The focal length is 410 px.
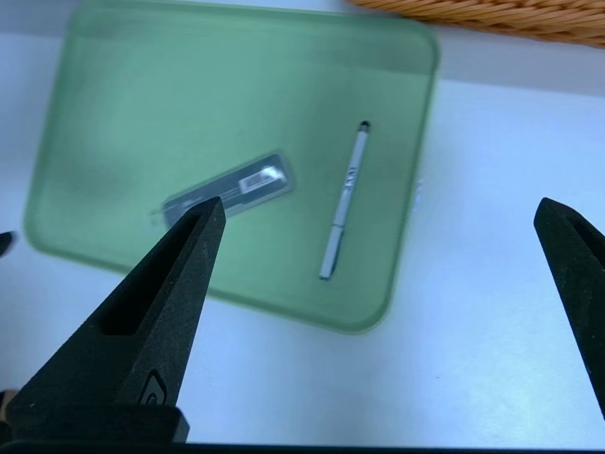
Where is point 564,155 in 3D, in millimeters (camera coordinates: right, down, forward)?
(206, -56, 302)

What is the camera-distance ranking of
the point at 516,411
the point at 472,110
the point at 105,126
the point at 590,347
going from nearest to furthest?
the point at 590,347 → the point at 516,411 → the point at 472,110 → the point at 105,126

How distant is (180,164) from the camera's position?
40.5cm

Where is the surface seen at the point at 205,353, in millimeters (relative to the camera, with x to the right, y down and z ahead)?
(-87, 115, 382)

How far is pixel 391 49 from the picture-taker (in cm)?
35.0

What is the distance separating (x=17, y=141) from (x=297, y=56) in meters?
0.323

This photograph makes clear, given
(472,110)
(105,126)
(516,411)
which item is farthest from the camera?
(105,126)

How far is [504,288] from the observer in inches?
12.09

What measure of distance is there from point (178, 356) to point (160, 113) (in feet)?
1.221

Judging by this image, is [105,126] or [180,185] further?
[105,126]

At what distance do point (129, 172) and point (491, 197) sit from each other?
340mm

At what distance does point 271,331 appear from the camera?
364 mm

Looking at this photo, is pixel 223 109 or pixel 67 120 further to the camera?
pixel 67 120

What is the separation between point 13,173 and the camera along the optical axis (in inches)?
18.50

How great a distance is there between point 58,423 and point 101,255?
0.401 meters

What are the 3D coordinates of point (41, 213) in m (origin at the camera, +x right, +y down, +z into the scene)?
(-0.270, -0.014, 0.452)

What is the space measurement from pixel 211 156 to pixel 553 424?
1.197 feet

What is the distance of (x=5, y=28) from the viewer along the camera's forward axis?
491mm

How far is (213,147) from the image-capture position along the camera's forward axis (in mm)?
395

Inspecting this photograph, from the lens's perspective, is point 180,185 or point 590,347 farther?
point 180,185

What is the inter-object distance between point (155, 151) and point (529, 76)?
0.345m

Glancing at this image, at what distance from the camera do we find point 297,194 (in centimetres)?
36.6

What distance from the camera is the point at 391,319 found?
33.3 cm
